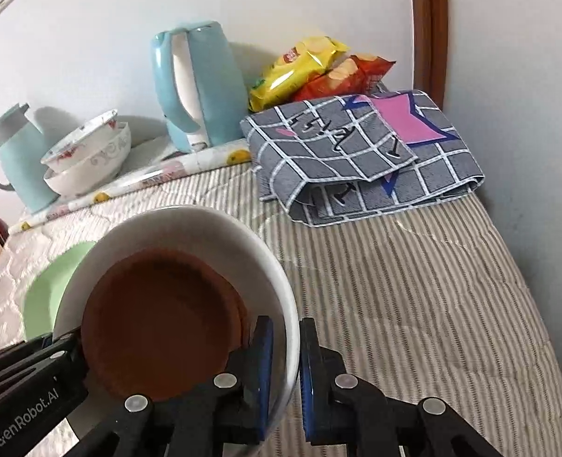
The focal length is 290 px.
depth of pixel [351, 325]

Roughly 22.6cm.

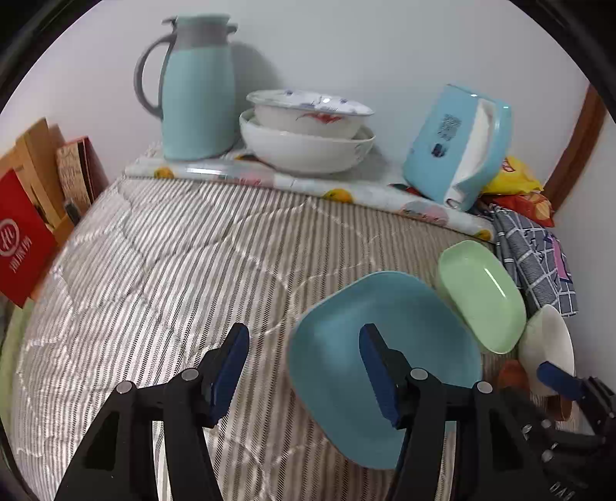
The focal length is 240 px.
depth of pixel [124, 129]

Roughly 36.5cm.

